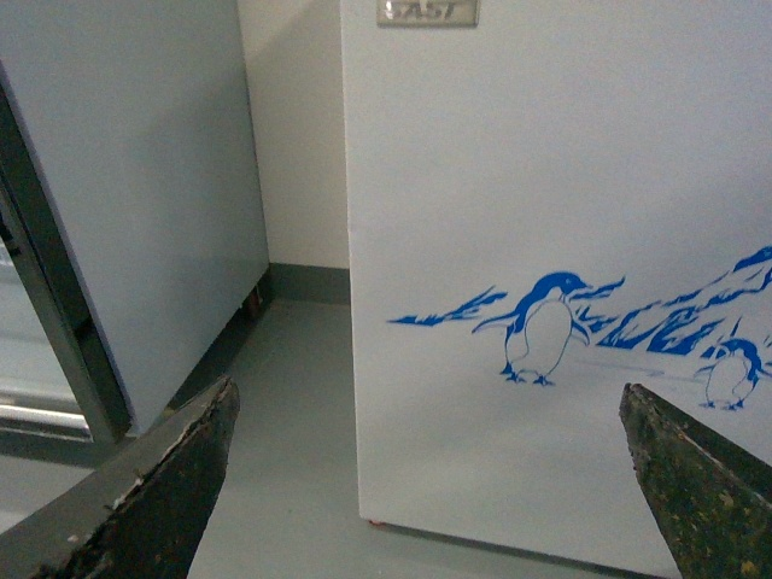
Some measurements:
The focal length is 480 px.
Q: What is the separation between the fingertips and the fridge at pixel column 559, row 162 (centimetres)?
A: It measures 29.3 cm.
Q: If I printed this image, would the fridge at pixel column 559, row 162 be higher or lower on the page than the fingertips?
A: The fridge at pixel column 559, row 162 is higher in the image.
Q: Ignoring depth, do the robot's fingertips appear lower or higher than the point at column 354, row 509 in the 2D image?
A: In the 2D image, the robot's fingertips appear higher than the point at column 354, row 509.
